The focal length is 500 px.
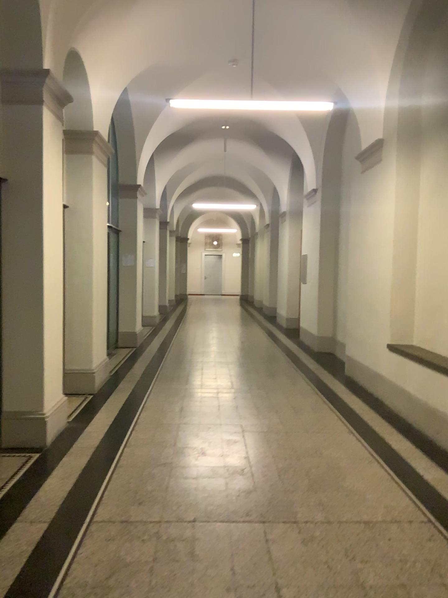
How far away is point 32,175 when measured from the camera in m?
4.05

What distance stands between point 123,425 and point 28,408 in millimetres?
851

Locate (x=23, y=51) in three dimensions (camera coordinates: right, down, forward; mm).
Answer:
(-1592, -1919, 3951)

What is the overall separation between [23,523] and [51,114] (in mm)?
3089

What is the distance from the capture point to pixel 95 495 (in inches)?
125

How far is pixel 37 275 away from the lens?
4098 mm

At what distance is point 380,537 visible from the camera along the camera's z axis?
2750 millimetres

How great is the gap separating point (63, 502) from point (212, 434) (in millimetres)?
1536

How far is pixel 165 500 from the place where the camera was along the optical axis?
10.3 ft

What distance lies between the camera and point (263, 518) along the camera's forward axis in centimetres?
293

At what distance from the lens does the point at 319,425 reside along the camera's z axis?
4.62 m

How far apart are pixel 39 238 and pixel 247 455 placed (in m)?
2.43

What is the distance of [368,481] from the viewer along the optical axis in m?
3.47

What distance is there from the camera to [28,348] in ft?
13.5

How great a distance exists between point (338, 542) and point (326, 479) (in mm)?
797

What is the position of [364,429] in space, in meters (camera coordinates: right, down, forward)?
(1.28, 1.25, 4.50)

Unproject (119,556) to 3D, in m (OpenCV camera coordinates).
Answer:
(-0.53, 1.34, 2.53)
